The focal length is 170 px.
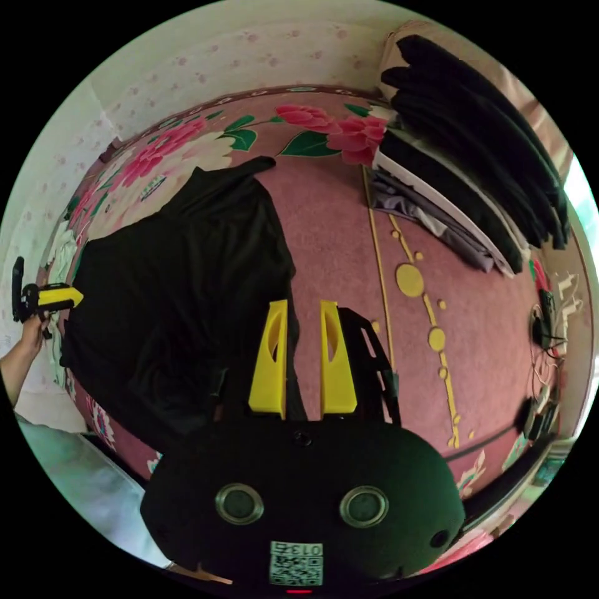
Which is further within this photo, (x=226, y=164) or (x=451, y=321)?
(x=226, y=164)

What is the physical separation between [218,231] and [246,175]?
13.1 cm

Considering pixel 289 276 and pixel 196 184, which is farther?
pixel 196 184

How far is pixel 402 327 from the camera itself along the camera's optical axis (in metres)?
0.192

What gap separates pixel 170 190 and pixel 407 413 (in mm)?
607

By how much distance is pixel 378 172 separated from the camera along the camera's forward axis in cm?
20.4

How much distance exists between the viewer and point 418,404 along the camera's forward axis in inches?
6.50

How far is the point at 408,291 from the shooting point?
0.671 ft

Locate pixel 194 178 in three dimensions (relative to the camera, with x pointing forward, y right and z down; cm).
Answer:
(26.6, -21.9, -25.7)

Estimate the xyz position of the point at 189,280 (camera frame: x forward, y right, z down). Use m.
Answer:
(0.214, -0.155, -0.033)

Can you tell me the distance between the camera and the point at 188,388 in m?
0.175

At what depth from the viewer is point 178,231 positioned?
0.782 ft

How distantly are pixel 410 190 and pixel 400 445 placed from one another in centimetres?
29.5

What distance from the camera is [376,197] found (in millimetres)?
228

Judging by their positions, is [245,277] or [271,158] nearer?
[245,277]

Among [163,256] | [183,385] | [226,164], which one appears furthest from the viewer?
[226,164]

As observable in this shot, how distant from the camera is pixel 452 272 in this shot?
0.208 metres

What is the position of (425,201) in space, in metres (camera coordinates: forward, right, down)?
(0.196, 0.188, -0.153)

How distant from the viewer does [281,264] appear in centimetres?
20.8

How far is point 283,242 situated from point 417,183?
0.209 meters

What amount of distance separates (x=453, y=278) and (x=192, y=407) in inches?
16.01

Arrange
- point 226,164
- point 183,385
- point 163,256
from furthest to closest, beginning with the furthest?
point 226,164, point 163,256, point 183,385

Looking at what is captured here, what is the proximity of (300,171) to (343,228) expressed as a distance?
15.9 centimetres
